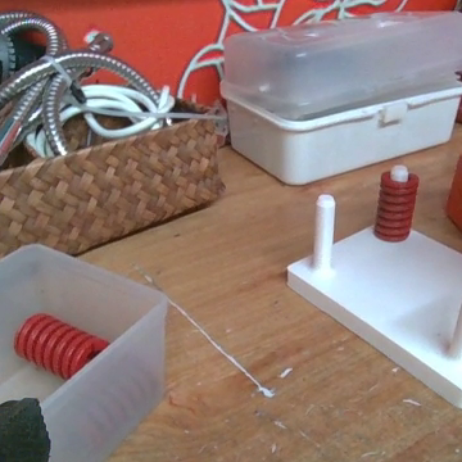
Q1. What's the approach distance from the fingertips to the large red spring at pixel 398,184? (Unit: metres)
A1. 0.296 metres

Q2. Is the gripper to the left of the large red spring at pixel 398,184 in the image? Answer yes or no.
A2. Yes

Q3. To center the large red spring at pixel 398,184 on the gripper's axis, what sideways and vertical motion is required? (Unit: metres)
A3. Right 0.086 metres; down 0.050 metres

